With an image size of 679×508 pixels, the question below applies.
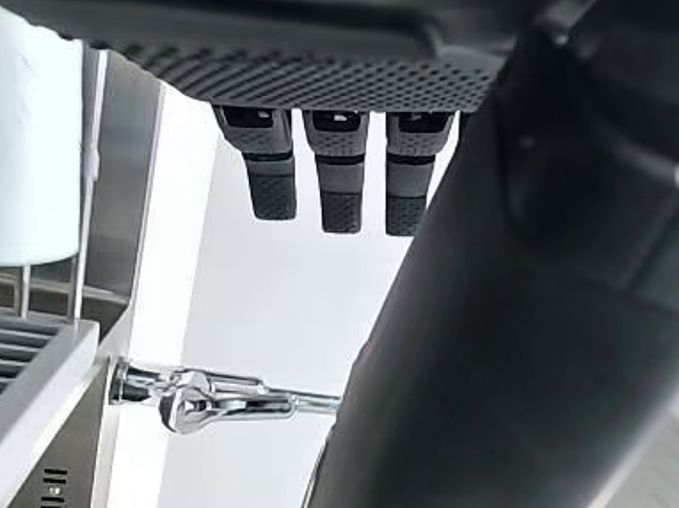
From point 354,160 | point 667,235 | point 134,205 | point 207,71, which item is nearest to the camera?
point 667,235

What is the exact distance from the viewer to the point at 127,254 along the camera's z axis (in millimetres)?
477

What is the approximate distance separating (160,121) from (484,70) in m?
0.437

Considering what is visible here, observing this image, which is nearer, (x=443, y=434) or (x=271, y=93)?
(x=443, y=434)

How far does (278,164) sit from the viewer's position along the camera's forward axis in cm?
15.1

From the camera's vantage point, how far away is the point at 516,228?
4.4 cm

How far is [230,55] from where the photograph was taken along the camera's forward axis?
67 millimetres

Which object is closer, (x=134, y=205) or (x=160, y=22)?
(x=160, y=22)

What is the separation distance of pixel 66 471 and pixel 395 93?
0.505 metres

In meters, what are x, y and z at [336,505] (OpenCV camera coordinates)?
(0.000, 0.030, 0.064)

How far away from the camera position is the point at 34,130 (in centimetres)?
23.4

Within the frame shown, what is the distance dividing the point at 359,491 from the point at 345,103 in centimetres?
6.2

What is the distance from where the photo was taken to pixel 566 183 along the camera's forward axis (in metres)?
0.042

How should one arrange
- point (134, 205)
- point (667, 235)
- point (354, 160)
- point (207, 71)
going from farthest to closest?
point (134, 205), point (354, 160), point (207, 71), point (667, 235)

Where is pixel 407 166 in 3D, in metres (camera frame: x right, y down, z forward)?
(0.020, -0.025, 0.151)

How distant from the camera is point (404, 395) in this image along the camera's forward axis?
53 mm

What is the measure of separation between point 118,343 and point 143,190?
132 mm

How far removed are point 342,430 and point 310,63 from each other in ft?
0.162

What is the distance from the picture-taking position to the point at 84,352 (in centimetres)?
35.2

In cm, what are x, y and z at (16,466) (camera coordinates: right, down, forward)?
(-14.8, 9.8, 25.5)

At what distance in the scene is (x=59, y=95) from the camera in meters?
0.242

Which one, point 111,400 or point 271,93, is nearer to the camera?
point 271,93

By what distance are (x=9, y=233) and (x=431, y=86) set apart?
0.711ft
